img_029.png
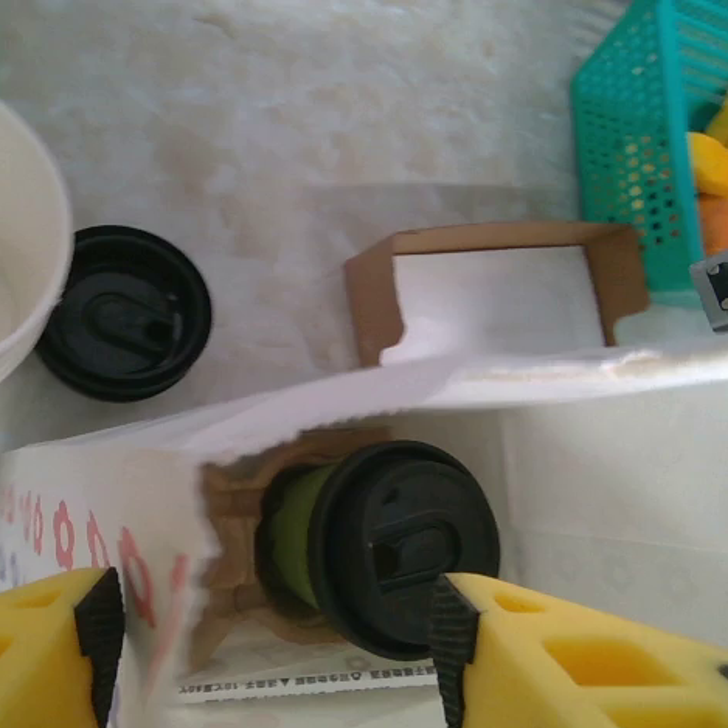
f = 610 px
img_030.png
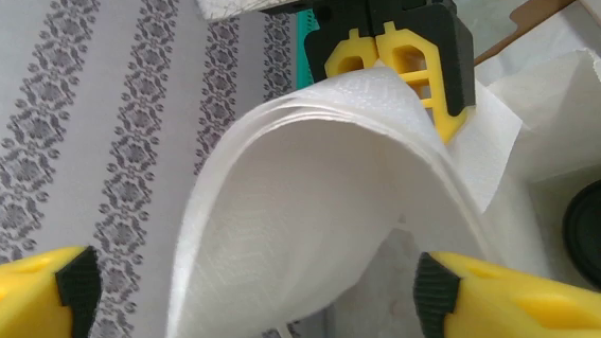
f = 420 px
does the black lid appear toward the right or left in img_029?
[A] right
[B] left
[B] left
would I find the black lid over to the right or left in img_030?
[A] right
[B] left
[A] right
